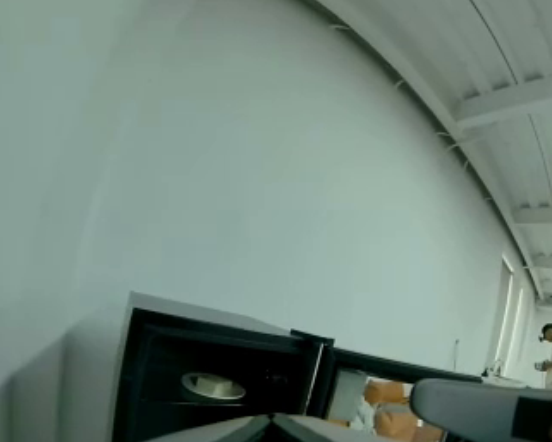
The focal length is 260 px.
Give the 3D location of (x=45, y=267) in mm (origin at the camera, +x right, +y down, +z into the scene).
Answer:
(-653, 93, 586)

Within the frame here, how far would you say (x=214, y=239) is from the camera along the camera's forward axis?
88.6 centimetres

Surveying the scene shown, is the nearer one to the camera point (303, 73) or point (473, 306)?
point (303, 73)

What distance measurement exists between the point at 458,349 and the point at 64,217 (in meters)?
2.732

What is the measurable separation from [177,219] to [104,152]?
0.316 meters

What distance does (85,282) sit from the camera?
0.644 m

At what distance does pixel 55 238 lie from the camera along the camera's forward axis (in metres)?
0.618

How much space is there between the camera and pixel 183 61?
0.932 meters

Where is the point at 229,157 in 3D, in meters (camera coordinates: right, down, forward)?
(-0.168, -0.237, 0.969)

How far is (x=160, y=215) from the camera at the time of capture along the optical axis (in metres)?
0.805

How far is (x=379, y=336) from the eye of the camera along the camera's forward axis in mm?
1262

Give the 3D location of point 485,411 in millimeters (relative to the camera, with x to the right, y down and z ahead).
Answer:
(105, 85, 82)

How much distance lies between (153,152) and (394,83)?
5.400 feet

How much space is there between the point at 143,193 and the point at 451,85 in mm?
2171

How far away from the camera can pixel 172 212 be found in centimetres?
82.7

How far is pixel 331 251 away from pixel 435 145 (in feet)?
4.685

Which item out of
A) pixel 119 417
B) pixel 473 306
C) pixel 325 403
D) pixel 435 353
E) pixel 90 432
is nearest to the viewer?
pixel 119 417

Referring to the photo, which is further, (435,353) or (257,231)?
(435,353)

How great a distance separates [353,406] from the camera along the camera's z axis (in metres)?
0.423

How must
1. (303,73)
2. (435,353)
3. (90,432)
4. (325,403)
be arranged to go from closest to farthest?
(325,403) → (90,432) → (303,73) → (435,353)

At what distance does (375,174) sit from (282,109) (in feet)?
2.009

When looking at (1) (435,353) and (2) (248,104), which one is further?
(1) (435,353)

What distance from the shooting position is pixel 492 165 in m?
2.179
